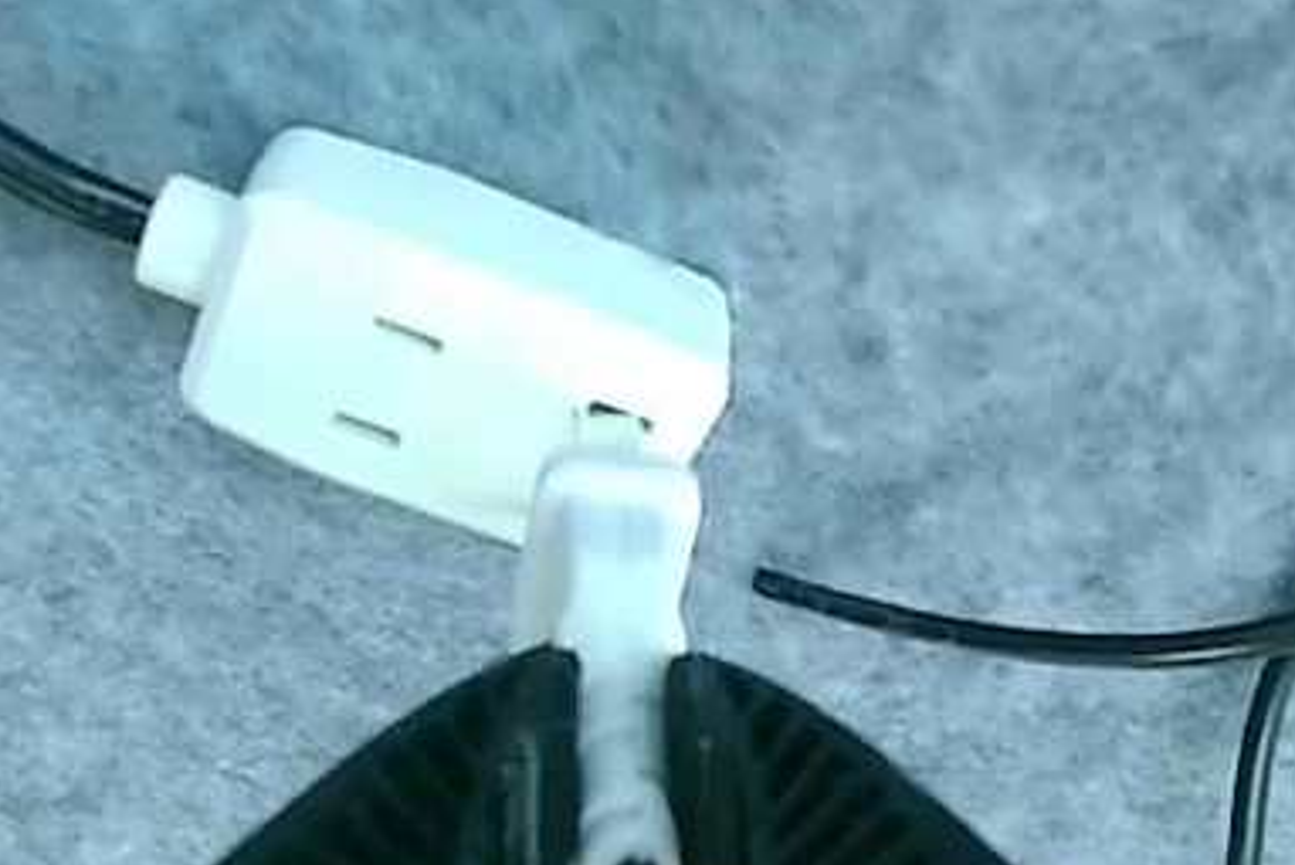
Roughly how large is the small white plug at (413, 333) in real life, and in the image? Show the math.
Physical size ≈ 5.5 cm
Endpoints: (146, 227), (697, 447)
Size in pixels = √((697 - 146)² + (447 - 227)²) = 593 px
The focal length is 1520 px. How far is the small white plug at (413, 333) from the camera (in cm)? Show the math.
Distance = focal length · physical size / size in pixels = 1520 · 5.5 / 593 = 14.1 cm
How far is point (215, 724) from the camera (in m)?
0.199
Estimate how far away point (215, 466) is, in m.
0.174
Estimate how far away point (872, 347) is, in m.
0.161
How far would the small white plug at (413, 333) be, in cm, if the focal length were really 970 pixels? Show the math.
Distance = focal length · physical size / size in pixels = 970 · 5.5 / 593 = 9.0 cm
